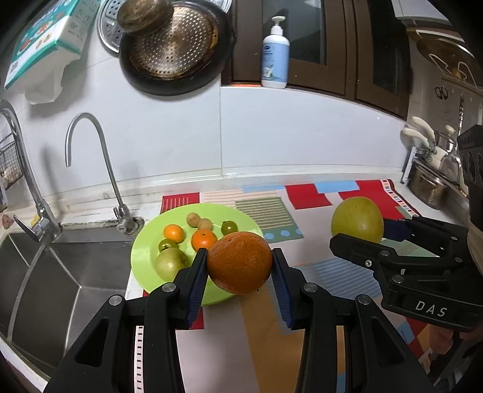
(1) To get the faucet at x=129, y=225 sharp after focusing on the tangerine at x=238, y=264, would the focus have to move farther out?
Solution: Yes
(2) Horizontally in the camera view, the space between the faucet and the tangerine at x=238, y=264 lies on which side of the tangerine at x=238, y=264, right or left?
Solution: Left
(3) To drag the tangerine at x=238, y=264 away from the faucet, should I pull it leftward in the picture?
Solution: No
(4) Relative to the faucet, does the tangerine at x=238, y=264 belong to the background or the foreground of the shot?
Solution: The foreground
